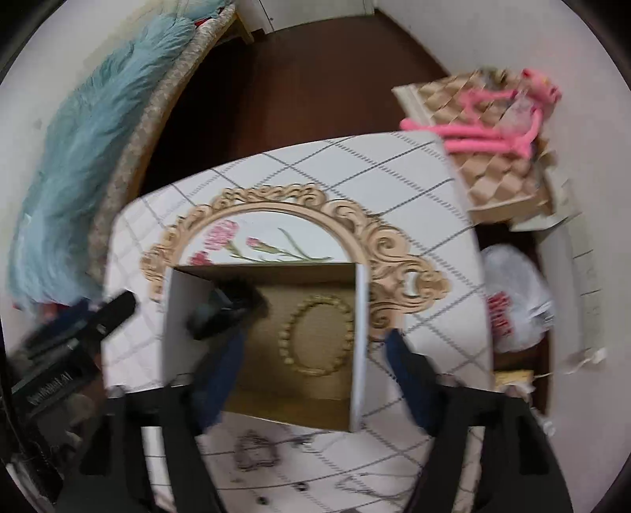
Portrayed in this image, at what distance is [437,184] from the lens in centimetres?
23.1

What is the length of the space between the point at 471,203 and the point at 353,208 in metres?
0.365

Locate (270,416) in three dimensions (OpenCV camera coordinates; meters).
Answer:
(-0.032, 0.110, 0.157)

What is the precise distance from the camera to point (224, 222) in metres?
0.285

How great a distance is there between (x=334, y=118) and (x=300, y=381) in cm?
94.9

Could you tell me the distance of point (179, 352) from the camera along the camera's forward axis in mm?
203

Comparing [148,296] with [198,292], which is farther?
[148,296]

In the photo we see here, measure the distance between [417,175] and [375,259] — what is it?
0.110 meters

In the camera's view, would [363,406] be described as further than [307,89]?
No

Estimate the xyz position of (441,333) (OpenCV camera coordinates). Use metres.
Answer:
(0.119, 0.060, 0.198)

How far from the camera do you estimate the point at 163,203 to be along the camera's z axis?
0.329 m

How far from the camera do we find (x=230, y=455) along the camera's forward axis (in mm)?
213

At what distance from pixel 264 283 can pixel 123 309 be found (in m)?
0.144

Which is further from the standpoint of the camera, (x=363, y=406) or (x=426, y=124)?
(x=426, y=124)

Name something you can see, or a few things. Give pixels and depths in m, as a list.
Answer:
- white plastic bag [517,299]: 0.400 m
- cardboard divider grid [497,173]: 0.421 m

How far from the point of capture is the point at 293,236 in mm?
257

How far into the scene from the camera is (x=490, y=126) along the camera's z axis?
43.8 centimetres

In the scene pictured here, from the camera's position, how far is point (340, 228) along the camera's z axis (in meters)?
0.247
